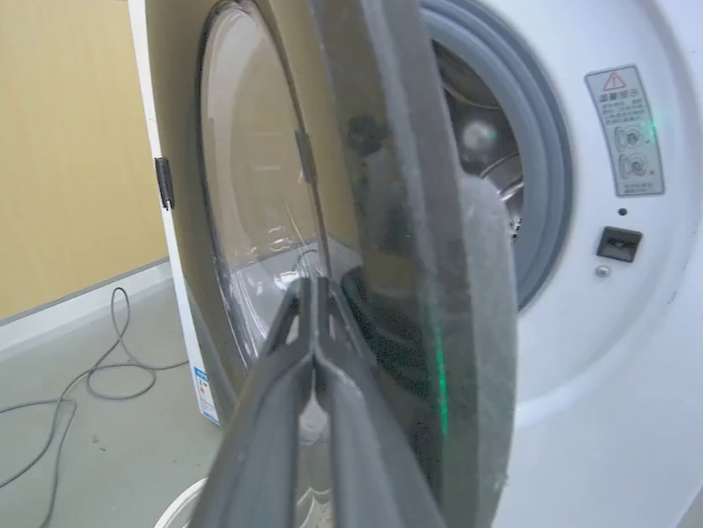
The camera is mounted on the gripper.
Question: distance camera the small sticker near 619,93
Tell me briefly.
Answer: Its depth is about 9.7 inches.

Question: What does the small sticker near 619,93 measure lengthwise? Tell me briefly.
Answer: 3.2 inches, roughly.

